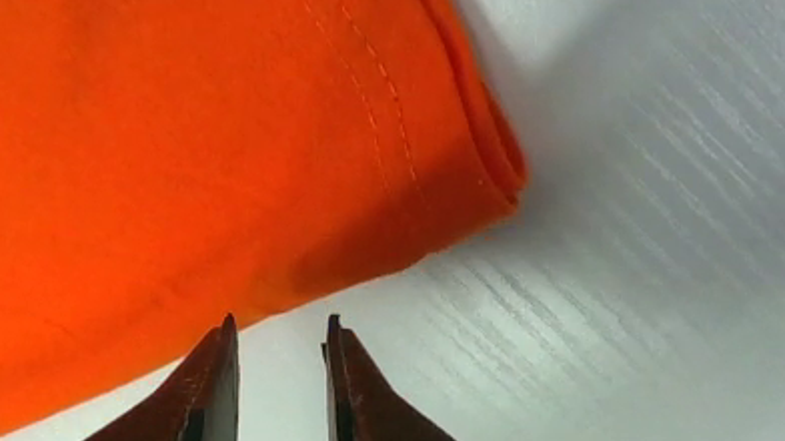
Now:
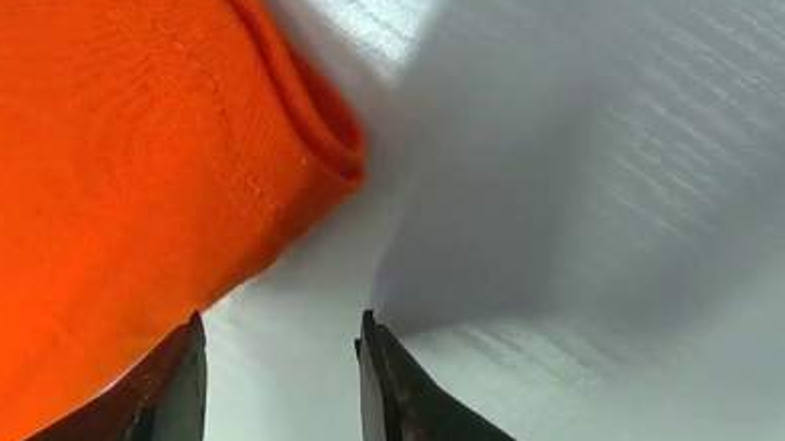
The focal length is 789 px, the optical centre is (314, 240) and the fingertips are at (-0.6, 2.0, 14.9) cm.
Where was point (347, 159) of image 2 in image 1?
[515, 185]
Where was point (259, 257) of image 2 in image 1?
[401, 258]
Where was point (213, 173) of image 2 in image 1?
[378, 174]
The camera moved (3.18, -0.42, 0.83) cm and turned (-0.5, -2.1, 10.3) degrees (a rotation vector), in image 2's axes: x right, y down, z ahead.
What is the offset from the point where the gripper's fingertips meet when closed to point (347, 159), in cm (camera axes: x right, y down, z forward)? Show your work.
Same point in image 1: (515, 185)
Lens distortion: small
Without the rotation = (515, 185) rotated by (0.5, 2.1, -10.3) degrees = (532, 139)
Shift in x = 532 - 347 = 185 px
Pixels from centre = 532 - 314 = 218 px
Depth = (focal length * move right - pixels from centre * move ahead) / shift = (789 * 3.18 - 218 * 0.83) / 185 = (2509.02 - 180.94) / 185 = 2328.08 / 185 = 12.6 cm
Right of the camera = (x - centre x) * depth / focal length = (347 - 314) * 12.6 / 789 = 0.5 cm
Down from the camera = (y - centre y) * depth / focal length = (159 - 240) * 12.6 / 789 = -1.3 cm
Offset = (right, down, depth) - fingertips = (0.5, -1.3, 12.6) - (-0.6, 2.0, 14.9) = (1.1, -3.3, -2.3) cm
Is that point where the fingertips would close? no
